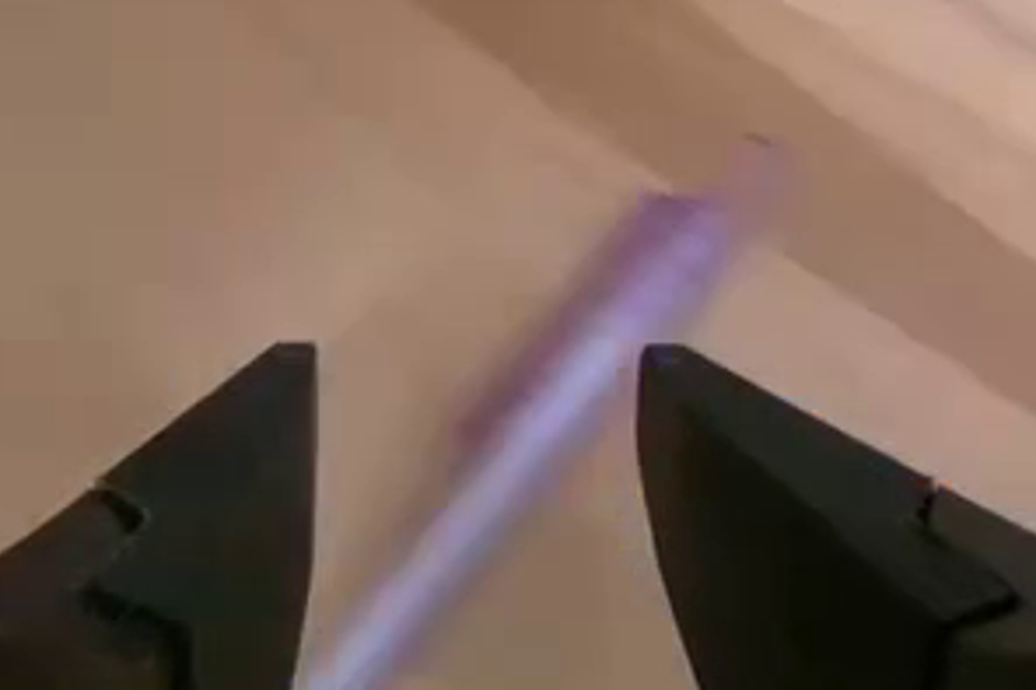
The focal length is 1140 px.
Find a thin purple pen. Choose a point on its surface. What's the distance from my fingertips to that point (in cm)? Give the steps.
Where the fingertips would meet: pixel (490, 386), depth ≈ 10.9 cm
Thin purple pen: pixel (628, 309), depth ≈ 15.5 cm
Forward = object depth - fingertip depth = 15.5 - 10.9 = 4.6 cm
Right of the fingertips ≈ 2.3 cm
Down from the fingertips ≈ -0.3 cm
Straight-line distance = √(forward² + right² + down²) = √(4.6² + 2.3² + (-0.3)²) = 5.2 cm
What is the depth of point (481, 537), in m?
0.147
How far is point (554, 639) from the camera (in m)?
0.142
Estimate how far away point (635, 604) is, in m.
0.142
